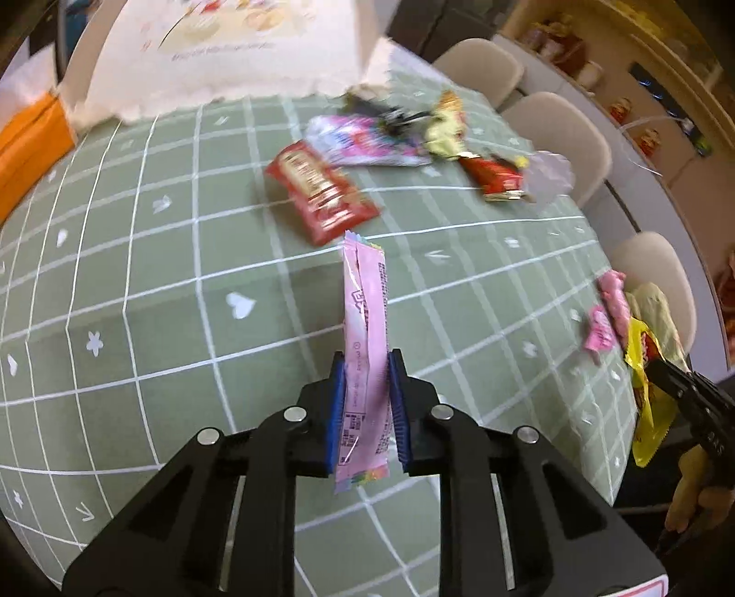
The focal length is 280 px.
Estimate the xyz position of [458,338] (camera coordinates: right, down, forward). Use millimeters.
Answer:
(63, 30, 180)

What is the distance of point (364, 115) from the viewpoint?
0.244 meters

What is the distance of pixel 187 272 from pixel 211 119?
0.559ft

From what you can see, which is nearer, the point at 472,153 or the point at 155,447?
the point at 155,447

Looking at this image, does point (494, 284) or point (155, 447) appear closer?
point (155, 447)

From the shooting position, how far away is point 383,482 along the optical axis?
127mm

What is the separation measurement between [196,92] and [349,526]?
0.394 metres

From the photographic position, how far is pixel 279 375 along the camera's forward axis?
0.451 feet

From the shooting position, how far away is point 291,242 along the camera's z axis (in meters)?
0.171

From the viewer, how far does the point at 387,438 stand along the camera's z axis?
110 millimetres

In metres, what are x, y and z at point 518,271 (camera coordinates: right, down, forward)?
(0.140, -0.020, 0.230)

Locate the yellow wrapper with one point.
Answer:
[647,413]

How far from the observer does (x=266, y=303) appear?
0.151 m

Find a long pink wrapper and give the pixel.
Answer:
(365,303)

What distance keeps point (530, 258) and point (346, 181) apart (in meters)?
0.193

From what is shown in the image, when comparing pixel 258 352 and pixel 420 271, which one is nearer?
pixel 258 352

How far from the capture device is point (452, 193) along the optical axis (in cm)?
24.7

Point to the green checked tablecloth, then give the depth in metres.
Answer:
(138, 276), 0.131 metres

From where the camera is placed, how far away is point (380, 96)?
300 mm

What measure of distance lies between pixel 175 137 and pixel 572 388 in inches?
16.75
